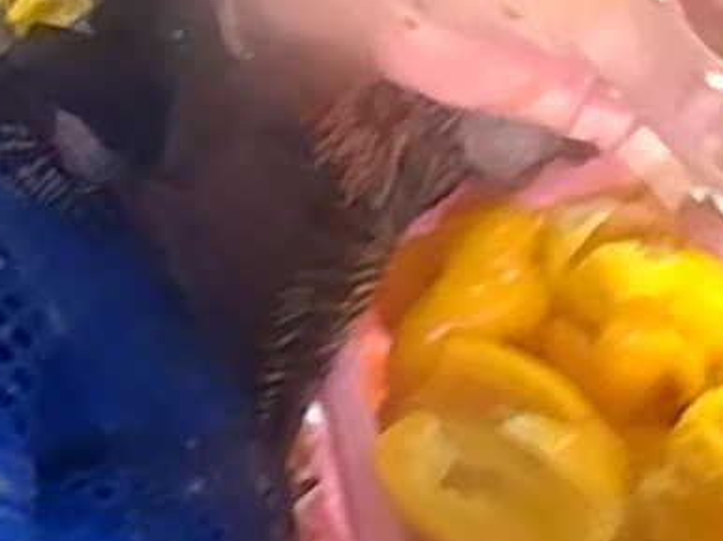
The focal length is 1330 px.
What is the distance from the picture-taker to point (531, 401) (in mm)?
478

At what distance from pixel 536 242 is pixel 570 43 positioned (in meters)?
0.214

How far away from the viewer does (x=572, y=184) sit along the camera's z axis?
0.513m

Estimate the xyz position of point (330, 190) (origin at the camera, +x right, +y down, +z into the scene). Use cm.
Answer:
(-1.1, -2.8, 45.8)

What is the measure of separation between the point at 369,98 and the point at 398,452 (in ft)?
0.410

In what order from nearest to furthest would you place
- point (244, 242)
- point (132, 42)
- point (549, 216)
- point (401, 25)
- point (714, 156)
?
point (714, 156)
point (401, 25)
point (132, 42)
point (244, 242)
point (549, 216)

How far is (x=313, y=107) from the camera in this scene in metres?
0.447

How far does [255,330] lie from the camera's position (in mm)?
472

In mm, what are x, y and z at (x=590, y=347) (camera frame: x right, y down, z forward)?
(81, 27, 488)

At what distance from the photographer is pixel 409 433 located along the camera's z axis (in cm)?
47.6

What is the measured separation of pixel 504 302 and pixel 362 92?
0.106 meters

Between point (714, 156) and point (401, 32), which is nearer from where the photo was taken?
point (714, 156)

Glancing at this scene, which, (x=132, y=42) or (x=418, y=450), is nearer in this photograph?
(x=132, y=42)

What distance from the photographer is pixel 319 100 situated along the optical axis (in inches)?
17.55

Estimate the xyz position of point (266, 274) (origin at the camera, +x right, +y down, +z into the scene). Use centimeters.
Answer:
(-3.3, 0.1, 46.7)

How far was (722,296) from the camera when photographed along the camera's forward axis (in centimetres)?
46.3

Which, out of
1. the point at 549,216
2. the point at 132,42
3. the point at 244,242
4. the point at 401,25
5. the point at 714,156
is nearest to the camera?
the point at 714,156

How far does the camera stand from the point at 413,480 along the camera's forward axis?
47.0 cm

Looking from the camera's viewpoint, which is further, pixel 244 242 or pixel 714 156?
pixel 244 242

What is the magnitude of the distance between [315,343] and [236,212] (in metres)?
0.054

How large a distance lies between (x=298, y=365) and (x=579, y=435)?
0.098 metres

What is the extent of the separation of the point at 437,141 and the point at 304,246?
0.058 m

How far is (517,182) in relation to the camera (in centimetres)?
48.9
